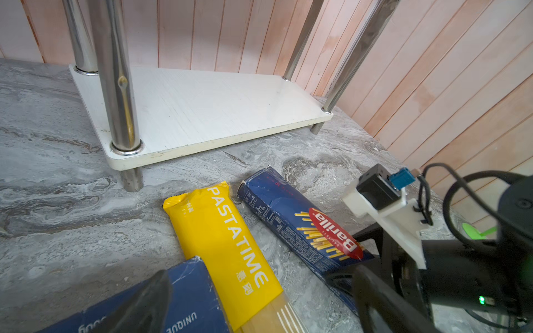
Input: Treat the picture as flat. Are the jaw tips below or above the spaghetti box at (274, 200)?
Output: below
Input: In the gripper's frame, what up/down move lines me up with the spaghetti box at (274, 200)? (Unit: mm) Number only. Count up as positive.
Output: -60
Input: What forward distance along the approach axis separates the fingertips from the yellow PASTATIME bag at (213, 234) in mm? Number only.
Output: 99
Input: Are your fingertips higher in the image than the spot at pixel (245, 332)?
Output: yes
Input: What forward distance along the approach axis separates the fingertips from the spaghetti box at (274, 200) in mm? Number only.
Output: 151
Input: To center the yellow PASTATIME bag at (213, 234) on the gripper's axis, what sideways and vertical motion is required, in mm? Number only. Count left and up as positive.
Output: [51, -66]
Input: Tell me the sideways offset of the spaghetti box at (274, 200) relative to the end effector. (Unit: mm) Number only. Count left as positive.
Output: -21
